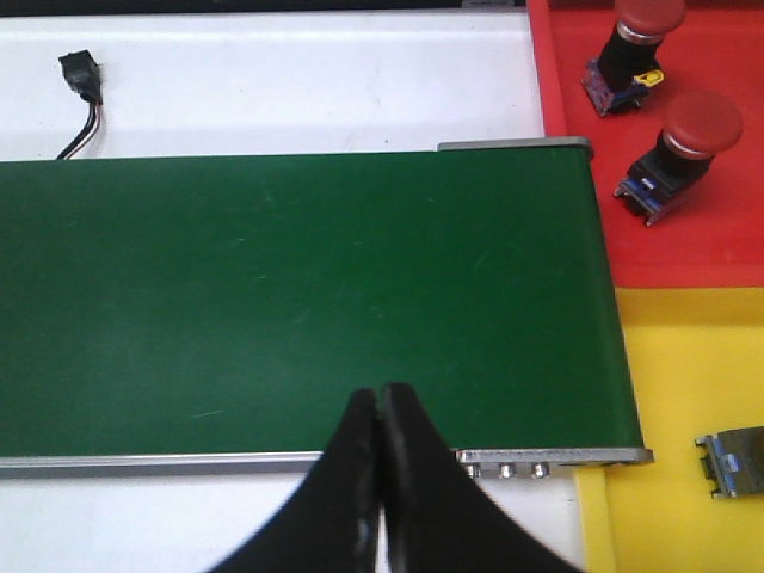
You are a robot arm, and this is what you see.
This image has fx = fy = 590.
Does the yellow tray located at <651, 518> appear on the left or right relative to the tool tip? right
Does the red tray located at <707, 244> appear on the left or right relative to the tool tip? right
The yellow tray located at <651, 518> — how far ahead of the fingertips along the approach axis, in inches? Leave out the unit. 5.3
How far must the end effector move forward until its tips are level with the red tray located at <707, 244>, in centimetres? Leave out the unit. 24.0
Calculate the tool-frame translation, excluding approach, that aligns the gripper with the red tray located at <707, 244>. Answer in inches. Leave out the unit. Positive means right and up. 7.5, -1.5
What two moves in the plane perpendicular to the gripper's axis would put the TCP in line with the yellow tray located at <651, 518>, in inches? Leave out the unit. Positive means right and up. 5.1, -5.7
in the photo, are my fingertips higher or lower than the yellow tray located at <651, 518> higher
